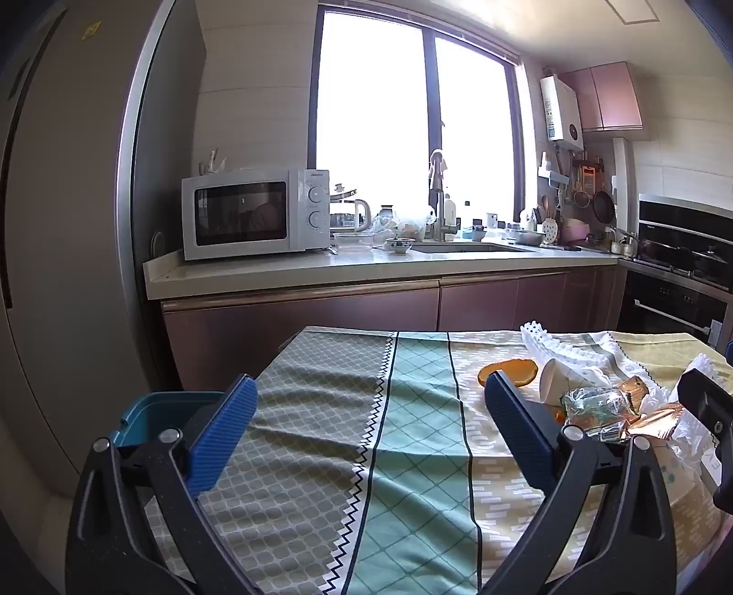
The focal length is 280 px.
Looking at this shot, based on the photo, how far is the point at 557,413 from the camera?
246 millimetres

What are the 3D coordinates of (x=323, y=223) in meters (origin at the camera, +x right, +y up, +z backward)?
(-0.128, 0.222, -0.828)

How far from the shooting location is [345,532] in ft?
0.484

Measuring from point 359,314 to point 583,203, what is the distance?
80.24 inches

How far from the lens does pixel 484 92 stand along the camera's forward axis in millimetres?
1400

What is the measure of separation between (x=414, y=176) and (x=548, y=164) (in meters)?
0.967

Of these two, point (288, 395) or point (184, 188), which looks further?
point (184, 188)

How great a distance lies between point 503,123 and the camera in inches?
59.46

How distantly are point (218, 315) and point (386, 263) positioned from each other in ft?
1.380

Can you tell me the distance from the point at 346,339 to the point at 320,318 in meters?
0.231

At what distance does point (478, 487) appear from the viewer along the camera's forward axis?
0.589 ft

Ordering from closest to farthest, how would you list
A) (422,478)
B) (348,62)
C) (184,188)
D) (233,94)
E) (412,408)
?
(422,478) < (412,408) < (184,188) < (233,94) < (348,62)

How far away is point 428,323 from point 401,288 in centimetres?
13.8

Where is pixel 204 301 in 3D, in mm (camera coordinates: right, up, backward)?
(-368, -10, -572)

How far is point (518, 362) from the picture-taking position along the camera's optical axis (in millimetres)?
320

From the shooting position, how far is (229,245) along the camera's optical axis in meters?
0.741

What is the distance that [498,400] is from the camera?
0.321 ft

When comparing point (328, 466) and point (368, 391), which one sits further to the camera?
point (368, 391)

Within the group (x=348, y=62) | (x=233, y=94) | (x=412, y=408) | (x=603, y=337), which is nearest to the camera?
(x=412, y=408)

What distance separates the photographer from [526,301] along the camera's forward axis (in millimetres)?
914

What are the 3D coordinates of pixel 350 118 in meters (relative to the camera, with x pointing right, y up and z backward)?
(-0.082, 0.882, -1.207)

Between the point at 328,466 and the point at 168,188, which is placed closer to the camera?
the point at 328,466

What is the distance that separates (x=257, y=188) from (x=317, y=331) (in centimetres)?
48.5
